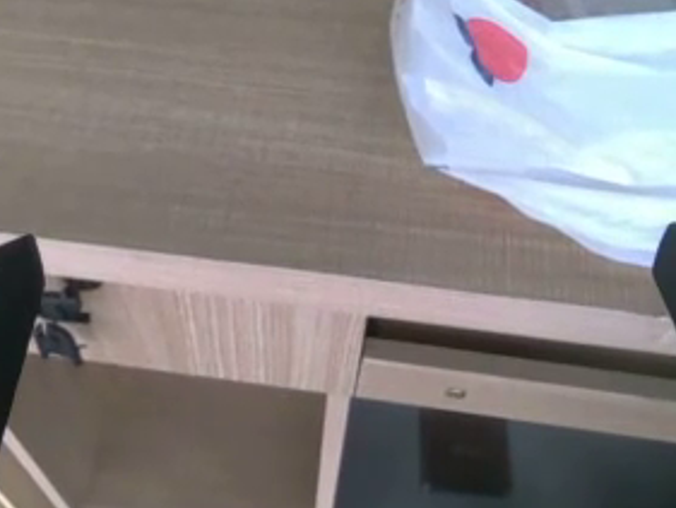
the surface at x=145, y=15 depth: 16 inches
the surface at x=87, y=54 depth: 15 inches
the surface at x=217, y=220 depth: 13 inches
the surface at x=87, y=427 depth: 30 inches
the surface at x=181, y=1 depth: 16 inches
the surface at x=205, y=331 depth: 15 inches
